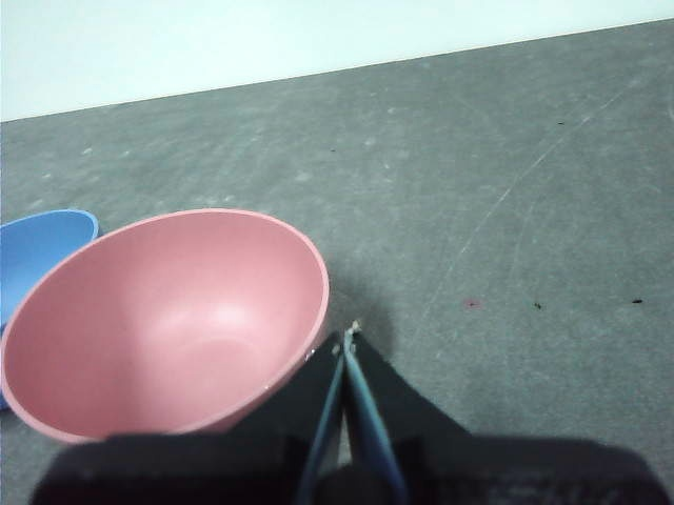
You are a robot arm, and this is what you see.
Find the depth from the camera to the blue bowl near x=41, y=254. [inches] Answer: 13.6 in
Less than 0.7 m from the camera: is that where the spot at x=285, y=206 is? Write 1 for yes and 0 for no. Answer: 1
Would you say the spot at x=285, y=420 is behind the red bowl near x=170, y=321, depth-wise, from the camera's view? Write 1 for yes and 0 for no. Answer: 0
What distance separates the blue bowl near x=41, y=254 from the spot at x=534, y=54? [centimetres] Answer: 59.7 cm
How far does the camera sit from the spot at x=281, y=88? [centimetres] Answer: 70.9 cm
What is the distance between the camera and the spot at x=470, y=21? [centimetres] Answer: 67.3 cm
